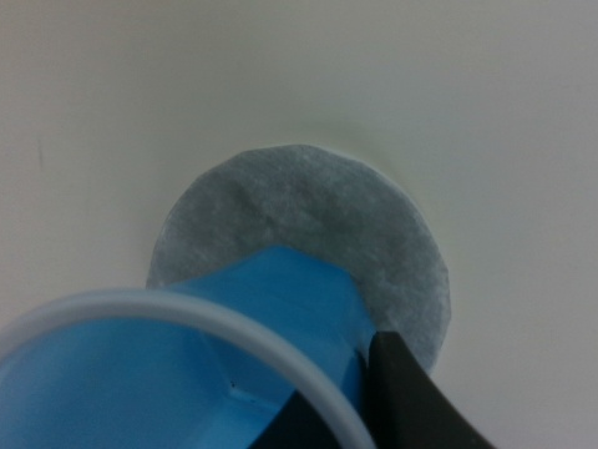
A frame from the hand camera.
**I want to know how far the point at <502, 347> is from the camera. No need to be exact. Reply in plain English.**
6 in, roughly.

**is the point at <350, 297> more distant from the lens than the point at <99, 245>**
no

**Is the point at <436, 389> located more distant from the camera compared to the point at <208, 381>?**
no

